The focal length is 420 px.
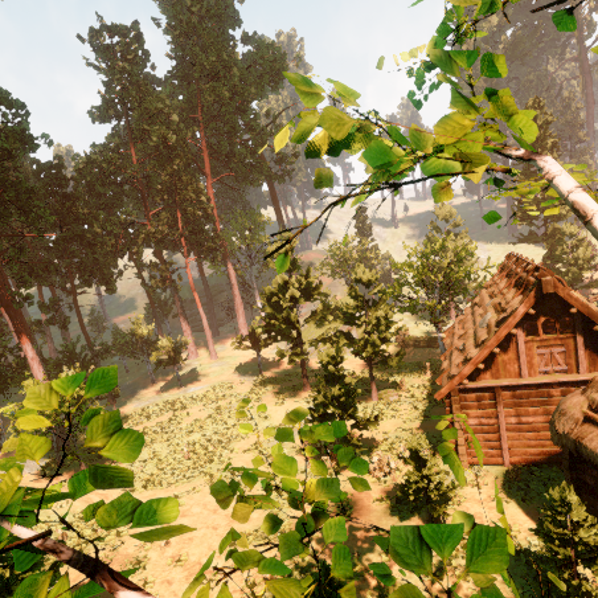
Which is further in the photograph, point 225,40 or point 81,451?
point 225,40

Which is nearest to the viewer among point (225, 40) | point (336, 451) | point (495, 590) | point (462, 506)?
point (495, 590)

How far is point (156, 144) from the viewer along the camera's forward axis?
45.9 meters

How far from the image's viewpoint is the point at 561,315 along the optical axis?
16116 millimetres

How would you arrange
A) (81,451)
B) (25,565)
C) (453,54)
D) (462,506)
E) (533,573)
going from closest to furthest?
(25,565) < (453,54) < (533,573) < (462,506) < (81,451)

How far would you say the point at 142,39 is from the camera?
47592 millimetres

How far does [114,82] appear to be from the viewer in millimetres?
45010

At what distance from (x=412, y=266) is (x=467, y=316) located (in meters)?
7.35

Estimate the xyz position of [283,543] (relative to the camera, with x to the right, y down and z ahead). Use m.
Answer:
(-0.09, 1.54, 2.56)

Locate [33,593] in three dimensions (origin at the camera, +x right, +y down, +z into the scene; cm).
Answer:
(-131, 146, 204)

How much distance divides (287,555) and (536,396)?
17.3 m

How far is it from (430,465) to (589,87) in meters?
88.6

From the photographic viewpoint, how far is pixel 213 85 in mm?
49449

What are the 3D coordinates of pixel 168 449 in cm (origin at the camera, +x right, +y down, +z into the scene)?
(-802, 939, 2592)

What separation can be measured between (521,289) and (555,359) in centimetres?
310

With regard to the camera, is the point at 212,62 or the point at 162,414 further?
the point at 212,62

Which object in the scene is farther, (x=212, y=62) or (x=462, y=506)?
(x=212, y=62)

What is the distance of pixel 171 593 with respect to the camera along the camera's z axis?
14102 millimetres

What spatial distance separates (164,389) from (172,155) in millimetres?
24714

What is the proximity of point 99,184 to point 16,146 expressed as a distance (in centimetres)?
1790

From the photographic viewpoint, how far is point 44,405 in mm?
2668

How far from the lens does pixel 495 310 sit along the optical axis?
64.9 feet

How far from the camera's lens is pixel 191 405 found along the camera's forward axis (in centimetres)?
3322
